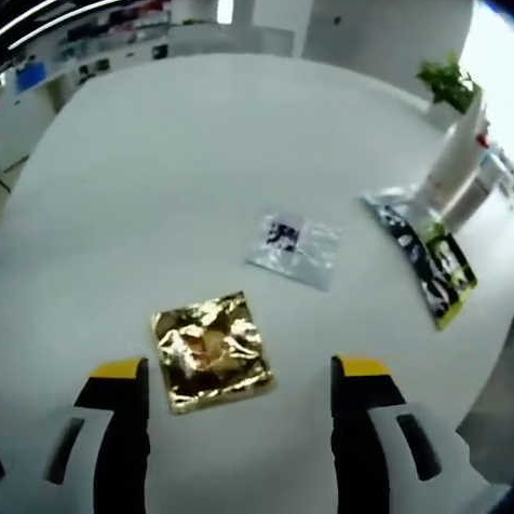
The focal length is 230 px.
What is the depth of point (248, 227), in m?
0.177
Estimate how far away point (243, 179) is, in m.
0.204
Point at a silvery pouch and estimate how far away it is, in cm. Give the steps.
Location: (295, 246)
Endpoints: (259, 232), (334, 260)
Size in pixels = √((334 − 259)² + (260 − 232)²) = 80 px
True size ≈ 6.2 cm
Depth = focal length × true size / size in pixels = 230 × 6.2 / 80 = 17.8 cm
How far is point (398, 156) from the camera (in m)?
0.271
